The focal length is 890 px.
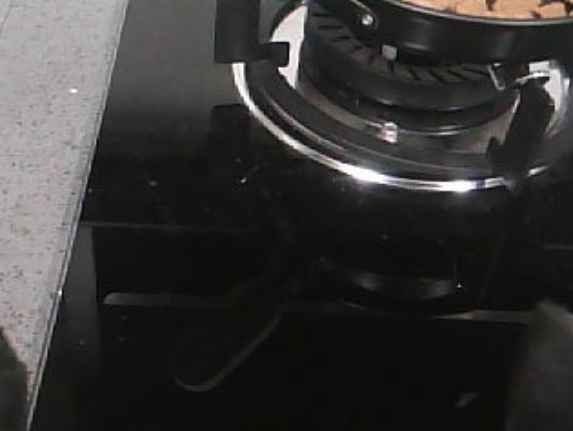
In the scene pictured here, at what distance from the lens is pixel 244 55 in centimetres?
41.4

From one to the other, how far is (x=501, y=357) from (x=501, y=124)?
0.395 feet

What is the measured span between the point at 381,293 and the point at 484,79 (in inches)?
4.55

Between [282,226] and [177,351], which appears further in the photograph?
[282,226]

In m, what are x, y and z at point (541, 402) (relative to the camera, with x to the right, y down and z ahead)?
(0.030, 0.022, 0.107)

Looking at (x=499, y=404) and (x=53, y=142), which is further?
(x=53, y=142)

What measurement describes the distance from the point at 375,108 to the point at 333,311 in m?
0.11

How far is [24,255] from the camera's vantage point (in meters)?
0.35

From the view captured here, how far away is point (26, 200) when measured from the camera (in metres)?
0.37

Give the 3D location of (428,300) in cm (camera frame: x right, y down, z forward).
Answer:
(5.5, 3.3, 34.6)

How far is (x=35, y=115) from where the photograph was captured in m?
0.41

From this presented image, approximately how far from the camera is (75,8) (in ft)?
1.57

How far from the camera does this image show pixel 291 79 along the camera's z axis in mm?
420

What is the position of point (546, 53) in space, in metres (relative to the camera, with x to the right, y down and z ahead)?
(0.102, -0.063, 0.348)

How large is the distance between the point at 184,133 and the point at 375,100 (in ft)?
0.29

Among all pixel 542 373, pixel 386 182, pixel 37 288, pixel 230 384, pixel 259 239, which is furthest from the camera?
pixel 386 182

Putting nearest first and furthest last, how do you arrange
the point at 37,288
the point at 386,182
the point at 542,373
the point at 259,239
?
1. the point at 542,373
2. the point at 37,288
3. the point at 259,239
4. the point at 386,182

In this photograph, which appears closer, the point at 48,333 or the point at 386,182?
the point at 48,333

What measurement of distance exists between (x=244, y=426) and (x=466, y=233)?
0.13m

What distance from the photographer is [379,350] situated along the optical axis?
1.070ft

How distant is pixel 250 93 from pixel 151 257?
0.11 metres

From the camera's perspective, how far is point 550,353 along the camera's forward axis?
0.11m

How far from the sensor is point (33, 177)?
14.98 inches
